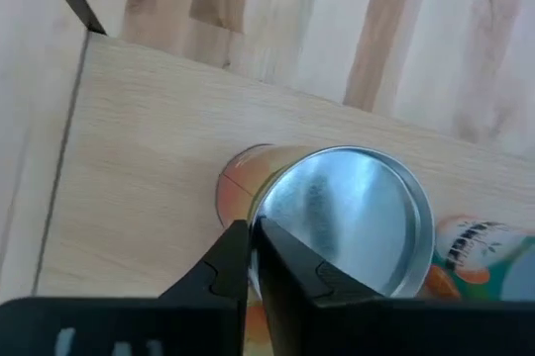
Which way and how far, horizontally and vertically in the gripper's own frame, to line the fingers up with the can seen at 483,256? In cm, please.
right: 14.3 centimetres, down: 5.3 centimetres

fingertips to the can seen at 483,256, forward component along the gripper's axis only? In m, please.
around 0.065 metres

